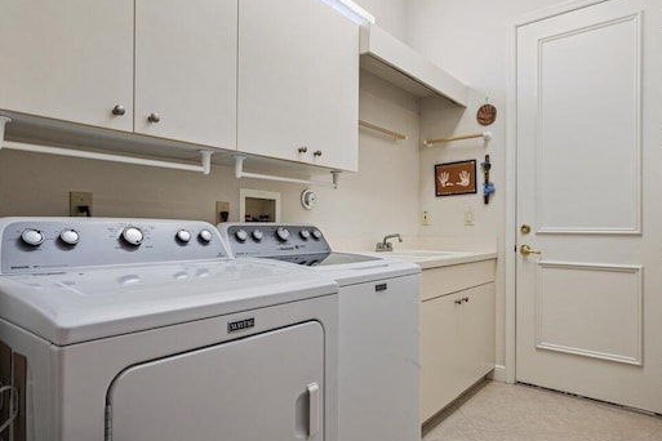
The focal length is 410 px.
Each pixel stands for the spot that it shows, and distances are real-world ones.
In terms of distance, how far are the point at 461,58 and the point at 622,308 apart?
1.99m

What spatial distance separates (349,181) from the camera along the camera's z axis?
260 centimetres

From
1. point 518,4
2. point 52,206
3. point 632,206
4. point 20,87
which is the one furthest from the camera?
point 518,4

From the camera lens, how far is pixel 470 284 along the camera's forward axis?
2.46m

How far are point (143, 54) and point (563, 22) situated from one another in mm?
2525

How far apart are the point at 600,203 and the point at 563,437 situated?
1.34 meters

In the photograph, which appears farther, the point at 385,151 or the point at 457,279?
the point at 385,151

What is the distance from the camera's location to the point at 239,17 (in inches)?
61.2

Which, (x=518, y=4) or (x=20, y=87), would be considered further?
(x=518, y=4)

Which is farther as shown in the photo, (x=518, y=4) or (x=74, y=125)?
(x=518, y=4)

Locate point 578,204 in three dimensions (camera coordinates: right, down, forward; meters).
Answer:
(1.53, -0.10, 2.49)

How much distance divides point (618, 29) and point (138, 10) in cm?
257

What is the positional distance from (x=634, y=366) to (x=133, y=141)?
2.78 metres

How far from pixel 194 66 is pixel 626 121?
92.9 inches

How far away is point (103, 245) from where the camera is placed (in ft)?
4.18

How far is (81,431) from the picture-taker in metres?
0.71

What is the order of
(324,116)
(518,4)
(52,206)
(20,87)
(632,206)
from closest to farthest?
(20,87)
(52,206)
(324,116)
(632,206)
(518,4)

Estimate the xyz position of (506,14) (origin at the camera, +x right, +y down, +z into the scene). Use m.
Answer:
(1.21, -1.42, 2.83)

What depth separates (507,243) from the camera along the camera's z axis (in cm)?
275

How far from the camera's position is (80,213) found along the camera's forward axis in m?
1.46

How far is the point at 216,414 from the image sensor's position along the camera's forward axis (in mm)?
913

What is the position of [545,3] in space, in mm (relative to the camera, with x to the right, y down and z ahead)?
(1398, -1416, 2663)

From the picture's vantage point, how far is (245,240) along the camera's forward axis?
5.74 ft
